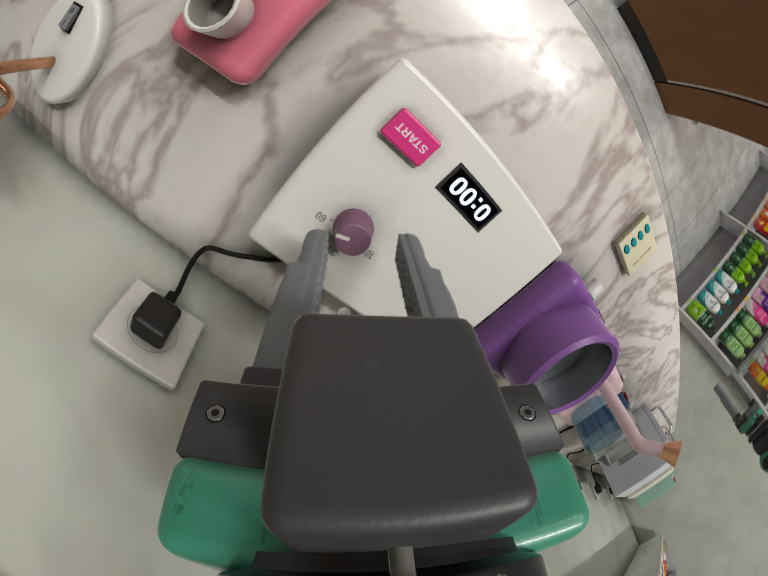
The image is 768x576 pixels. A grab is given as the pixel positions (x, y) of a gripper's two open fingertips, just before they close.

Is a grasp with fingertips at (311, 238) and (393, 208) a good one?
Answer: Yes

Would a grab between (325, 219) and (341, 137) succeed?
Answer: No

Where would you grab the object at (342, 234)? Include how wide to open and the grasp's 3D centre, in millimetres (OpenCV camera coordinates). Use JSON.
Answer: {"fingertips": [[320, 227], [387, 227]], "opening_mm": 45, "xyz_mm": [-20, -40, 202]}

